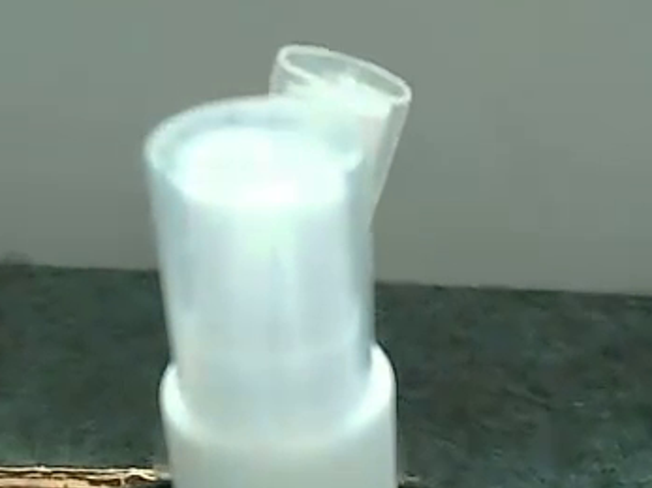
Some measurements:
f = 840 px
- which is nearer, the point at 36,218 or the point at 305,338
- The point at 305,338.
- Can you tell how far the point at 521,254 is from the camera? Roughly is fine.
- ~12 inches.
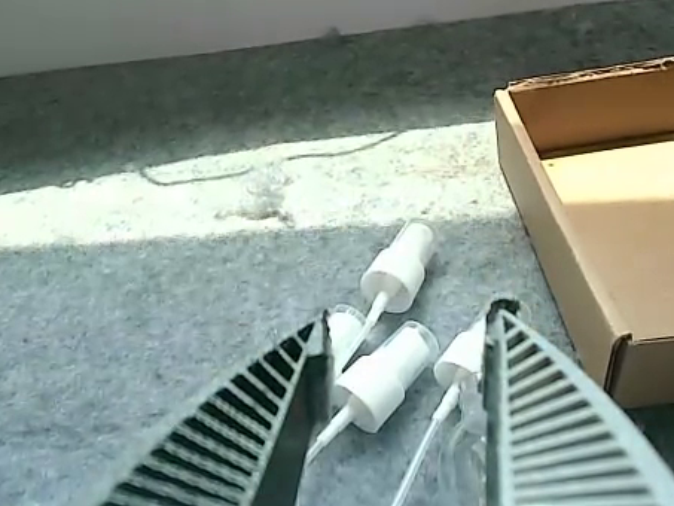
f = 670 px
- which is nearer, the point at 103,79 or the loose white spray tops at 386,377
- The loose white spray tops at 386,377.
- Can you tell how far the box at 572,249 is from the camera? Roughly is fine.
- ~9 inches.
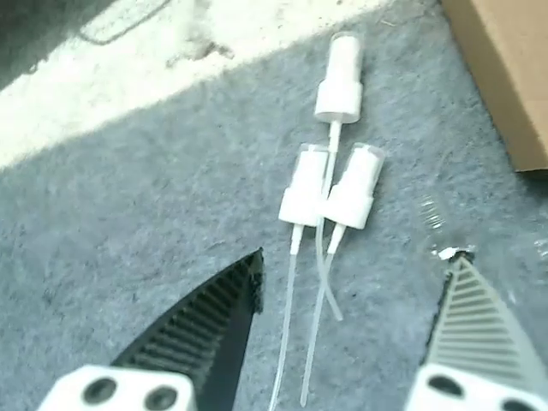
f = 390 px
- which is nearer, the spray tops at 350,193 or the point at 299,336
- The spray tops at 350,193.
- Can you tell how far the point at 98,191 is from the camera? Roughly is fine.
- ~10 inches.
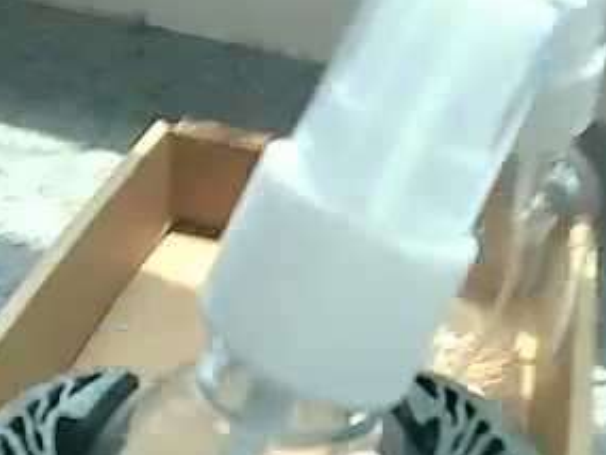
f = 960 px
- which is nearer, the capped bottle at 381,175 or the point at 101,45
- The capped bottle at 381,175.
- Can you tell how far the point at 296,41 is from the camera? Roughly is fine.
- ~19 inches.
